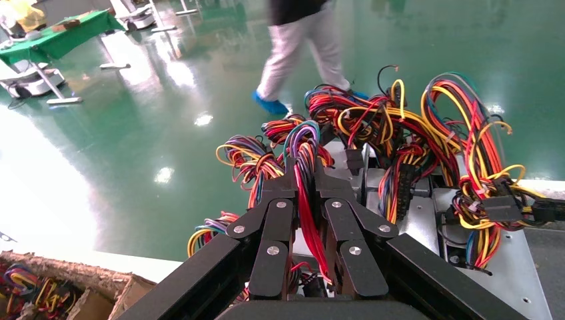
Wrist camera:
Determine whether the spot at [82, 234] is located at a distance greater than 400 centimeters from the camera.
no
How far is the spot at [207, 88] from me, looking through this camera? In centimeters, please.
294.9 centimeters
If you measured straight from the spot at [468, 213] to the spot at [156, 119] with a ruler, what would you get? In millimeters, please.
2806 millimeters
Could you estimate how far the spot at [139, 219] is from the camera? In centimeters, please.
175.7 centimeters
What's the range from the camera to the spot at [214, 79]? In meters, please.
3.083 meters
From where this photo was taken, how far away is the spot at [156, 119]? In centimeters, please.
266.1 centimeters
